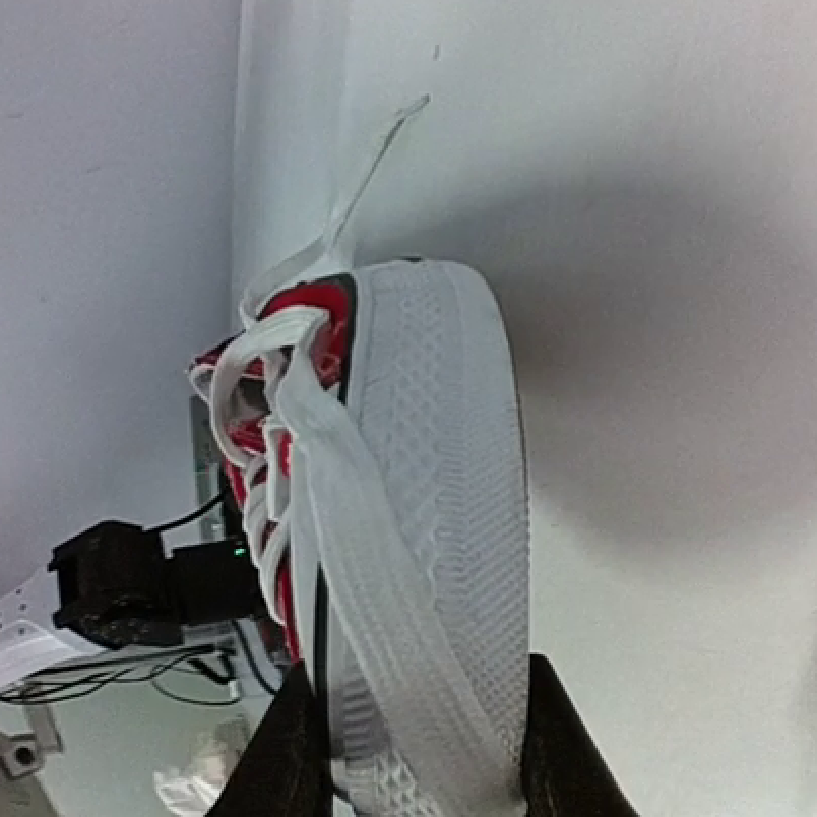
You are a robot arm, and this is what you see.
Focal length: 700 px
Measured at the fingertips, my distance to the shoe at pixel column 362, row 399 is 4.3 centimetres.
